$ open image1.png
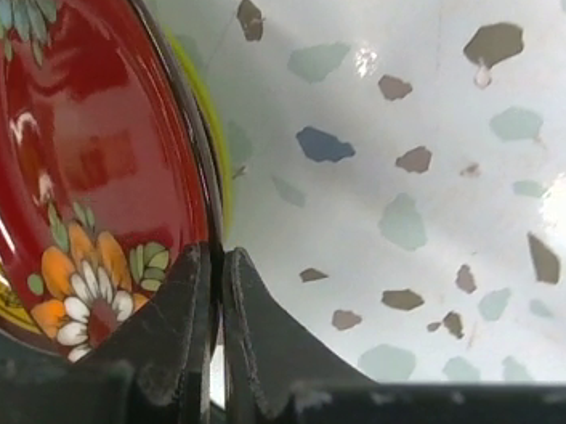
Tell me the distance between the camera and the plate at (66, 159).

Approximately 20.0 centimetres.

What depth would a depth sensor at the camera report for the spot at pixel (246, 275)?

Approximately 12.4 centimetres.

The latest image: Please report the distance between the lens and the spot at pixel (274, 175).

Approximately 22.3 centimetres.

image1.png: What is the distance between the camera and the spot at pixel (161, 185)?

Approximately 16.8 centimetres.

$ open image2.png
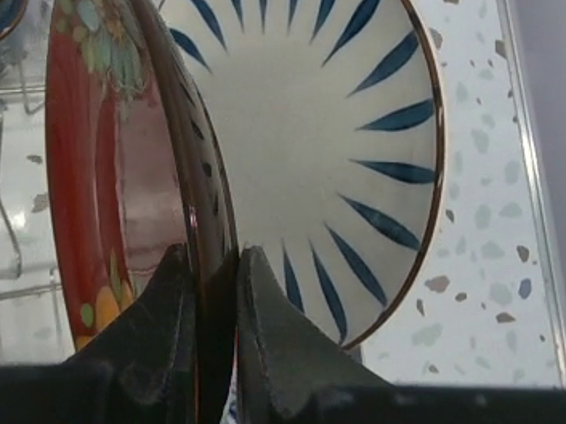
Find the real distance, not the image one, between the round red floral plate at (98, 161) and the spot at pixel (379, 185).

Approximately 11.2 centimetres.

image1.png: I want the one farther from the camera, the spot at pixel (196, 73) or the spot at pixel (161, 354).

The spot at pixel (196, 73).

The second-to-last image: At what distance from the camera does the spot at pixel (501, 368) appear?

Approximately 22.6 centimetres.

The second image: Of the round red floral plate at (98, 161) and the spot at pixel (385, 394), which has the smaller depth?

The spot at pixel (385, 394).

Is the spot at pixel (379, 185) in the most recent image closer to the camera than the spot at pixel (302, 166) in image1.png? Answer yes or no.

No.

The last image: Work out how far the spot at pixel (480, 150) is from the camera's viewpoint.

Approximately 49.2 centimetres.

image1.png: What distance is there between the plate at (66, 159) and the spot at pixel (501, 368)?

Approximately 16.3 centimetres.

